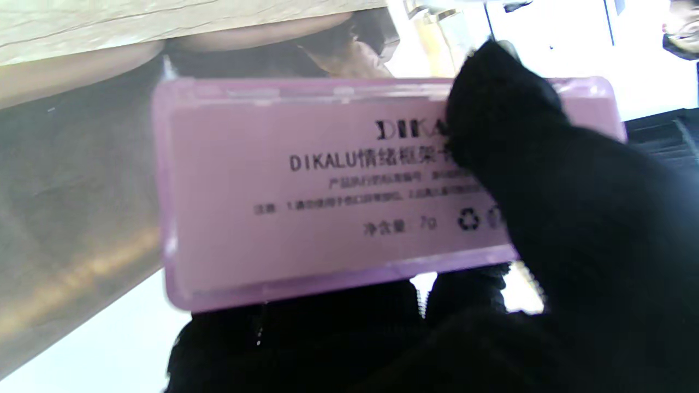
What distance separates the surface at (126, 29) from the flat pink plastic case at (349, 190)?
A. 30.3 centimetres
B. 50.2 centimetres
A
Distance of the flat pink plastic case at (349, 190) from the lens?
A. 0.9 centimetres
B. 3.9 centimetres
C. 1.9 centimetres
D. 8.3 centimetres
D
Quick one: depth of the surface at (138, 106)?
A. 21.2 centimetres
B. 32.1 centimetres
B
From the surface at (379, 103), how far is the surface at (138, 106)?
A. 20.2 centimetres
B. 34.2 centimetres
B
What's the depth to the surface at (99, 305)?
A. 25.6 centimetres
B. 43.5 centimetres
A
